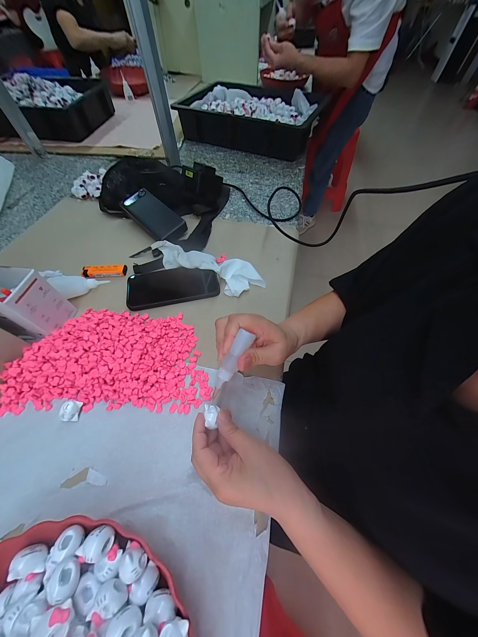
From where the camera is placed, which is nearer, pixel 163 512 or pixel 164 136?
pixel 163 512

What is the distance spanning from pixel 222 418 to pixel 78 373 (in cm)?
21.1

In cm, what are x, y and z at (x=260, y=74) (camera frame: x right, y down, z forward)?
(11.0, -122.9, 109.2)

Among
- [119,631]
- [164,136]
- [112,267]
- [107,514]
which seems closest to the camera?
[119,631]

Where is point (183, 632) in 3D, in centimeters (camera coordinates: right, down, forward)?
(-4.1, 23.1, 15.9)

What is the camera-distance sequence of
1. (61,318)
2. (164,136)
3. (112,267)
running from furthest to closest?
(164,136)
(112,267)
(61,318)

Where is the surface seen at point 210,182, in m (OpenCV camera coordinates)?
(-0.069, -0.329, 0.526)

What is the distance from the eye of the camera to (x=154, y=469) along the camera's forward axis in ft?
0.848

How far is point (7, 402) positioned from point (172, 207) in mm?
459

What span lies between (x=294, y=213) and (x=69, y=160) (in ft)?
2.463

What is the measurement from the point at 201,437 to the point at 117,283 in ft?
1.104

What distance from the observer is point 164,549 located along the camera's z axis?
0.716 ft

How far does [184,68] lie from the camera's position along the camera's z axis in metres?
1.156

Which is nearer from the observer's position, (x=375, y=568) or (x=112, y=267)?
(x=375, y=568)

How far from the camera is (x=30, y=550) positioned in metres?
0.200

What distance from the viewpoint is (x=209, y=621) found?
0.639 feet

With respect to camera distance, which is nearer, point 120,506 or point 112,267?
point 120,506

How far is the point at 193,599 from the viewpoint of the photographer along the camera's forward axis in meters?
0.202

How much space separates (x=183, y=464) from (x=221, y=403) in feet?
0.268

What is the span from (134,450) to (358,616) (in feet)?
0.858

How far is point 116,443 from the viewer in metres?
0.275

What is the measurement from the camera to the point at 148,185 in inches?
19.88

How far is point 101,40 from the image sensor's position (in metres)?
1.466
